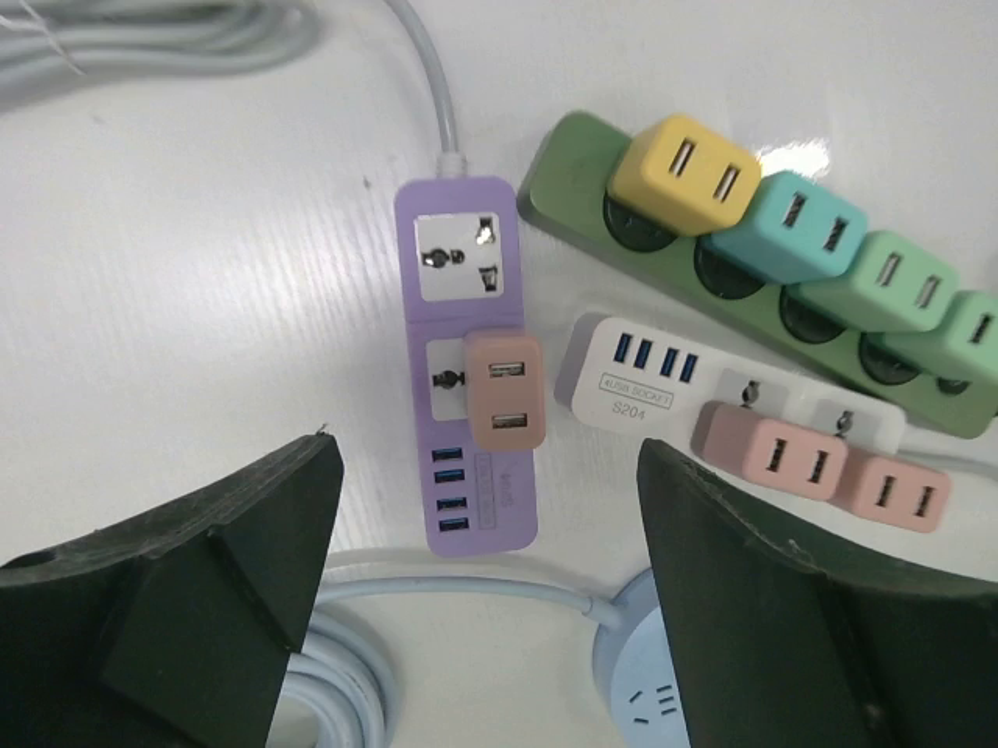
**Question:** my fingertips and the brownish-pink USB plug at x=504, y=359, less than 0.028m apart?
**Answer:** no

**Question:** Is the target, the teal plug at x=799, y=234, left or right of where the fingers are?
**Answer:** right

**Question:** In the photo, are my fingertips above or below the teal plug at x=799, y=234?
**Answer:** below

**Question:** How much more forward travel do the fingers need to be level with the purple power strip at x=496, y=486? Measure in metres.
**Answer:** roughly 0.047m

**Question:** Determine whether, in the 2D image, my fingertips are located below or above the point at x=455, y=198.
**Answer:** below

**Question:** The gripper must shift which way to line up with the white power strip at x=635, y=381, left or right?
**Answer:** right

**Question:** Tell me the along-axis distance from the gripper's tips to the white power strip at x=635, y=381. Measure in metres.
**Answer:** roughly 0.082m

